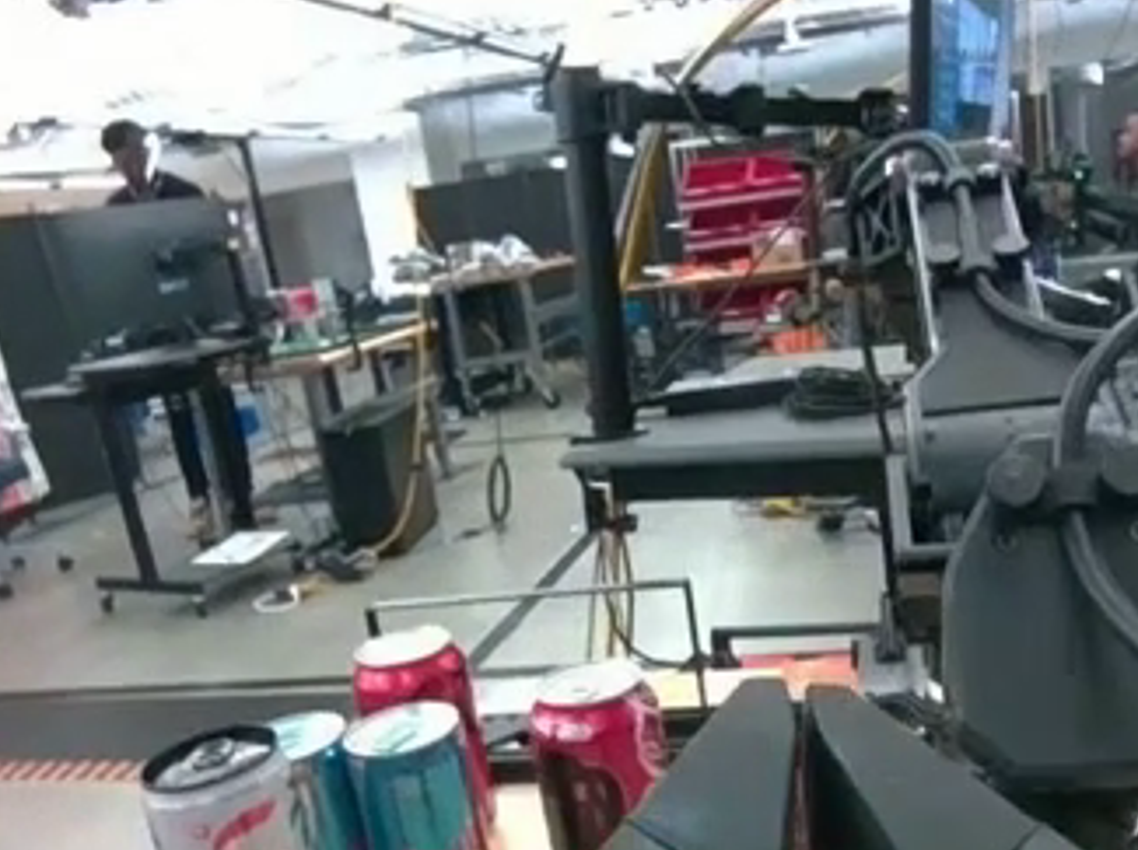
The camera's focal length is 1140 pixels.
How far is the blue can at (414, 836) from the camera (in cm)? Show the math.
Physical size ≈ 4.9 cm
Opposite edges: (369, 846), (478, 822)
Size in the image = √((478 - 369)² + (846 - 822)²) = 112 px
Distance = focal length × physical size / size in the image = 1140 × 4.9 / 112 = 49.9 cm
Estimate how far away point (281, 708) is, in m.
3.219
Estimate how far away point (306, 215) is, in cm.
543.5
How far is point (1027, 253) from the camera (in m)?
0.424
